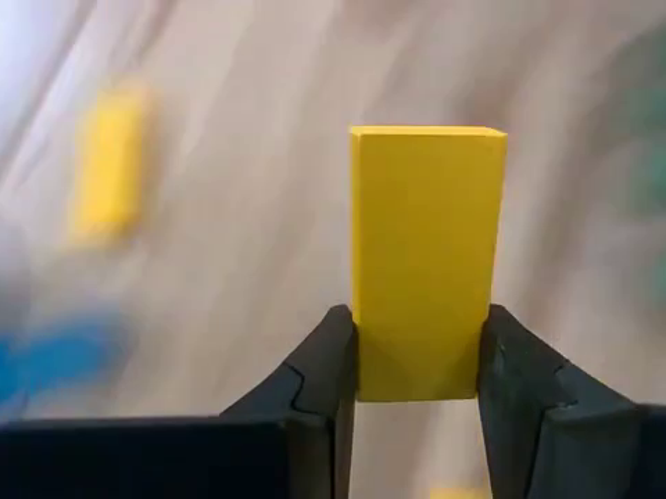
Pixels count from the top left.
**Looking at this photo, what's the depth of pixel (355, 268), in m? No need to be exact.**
0.09 m.

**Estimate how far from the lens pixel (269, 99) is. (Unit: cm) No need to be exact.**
26 cm.

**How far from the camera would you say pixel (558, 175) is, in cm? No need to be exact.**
25 cm.

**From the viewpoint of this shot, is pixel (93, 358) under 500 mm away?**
Yes.

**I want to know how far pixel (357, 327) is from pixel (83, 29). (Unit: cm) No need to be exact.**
27 cm.

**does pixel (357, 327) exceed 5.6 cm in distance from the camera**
Yes.

